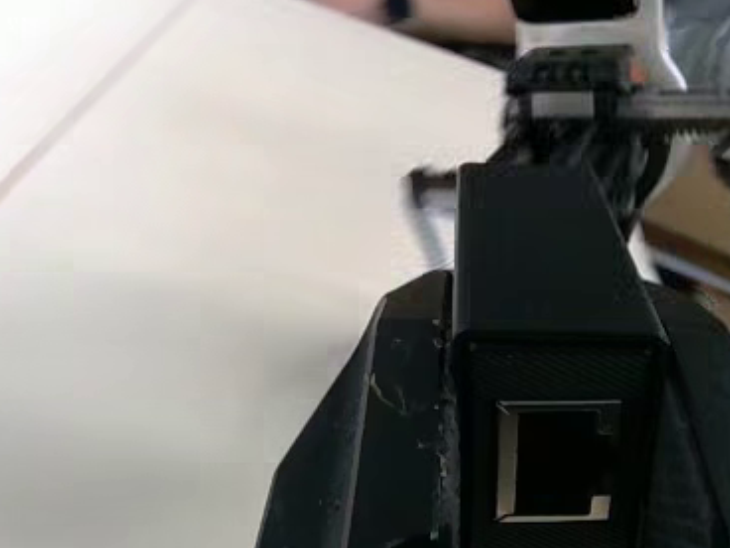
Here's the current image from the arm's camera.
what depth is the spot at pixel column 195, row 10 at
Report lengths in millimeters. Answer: 670 mm from the camera.
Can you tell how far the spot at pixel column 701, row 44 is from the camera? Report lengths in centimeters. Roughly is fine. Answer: 28 cm from the camera.
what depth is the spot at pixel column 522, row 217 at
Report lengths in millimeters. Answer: Roughly 88 mm from the viewpoint.
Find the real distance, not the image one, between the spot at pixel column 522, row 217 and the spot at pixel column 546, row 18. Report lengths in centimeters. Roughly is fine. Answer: About 16 cm apart.
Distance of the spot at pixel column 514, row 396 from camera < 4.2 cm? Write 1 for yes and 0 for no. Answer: 0
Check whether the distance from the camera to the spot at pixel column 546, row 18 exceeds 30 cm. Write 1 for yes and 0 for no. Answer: 0
